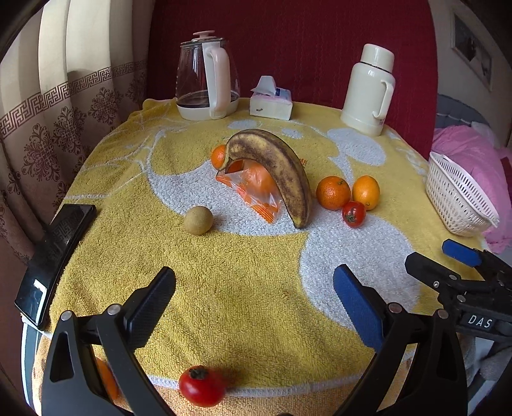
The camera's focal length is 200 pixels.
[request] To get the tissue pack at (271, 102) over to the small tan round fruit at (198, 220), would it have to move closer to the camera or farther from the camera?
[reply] closer
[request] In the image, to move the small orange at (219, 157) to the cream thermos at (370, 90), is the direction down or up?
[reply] up
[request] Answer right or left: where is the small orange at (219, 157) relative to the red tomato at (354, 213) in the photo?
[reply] left
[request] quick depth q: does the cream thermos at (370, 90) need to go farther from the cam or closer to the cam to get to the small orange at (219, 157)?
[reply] closer
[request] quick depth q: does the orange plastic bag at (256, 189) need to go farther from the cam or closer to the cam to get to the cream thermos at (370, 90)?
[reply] farther
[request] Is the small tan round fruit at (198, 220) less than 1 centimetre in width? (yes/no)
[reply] No.
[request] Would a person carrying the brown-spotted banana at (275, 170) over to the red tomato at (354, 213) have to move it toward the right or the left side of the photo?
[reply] right
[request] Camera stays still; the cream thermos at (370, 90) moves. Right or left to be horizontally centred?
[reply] left
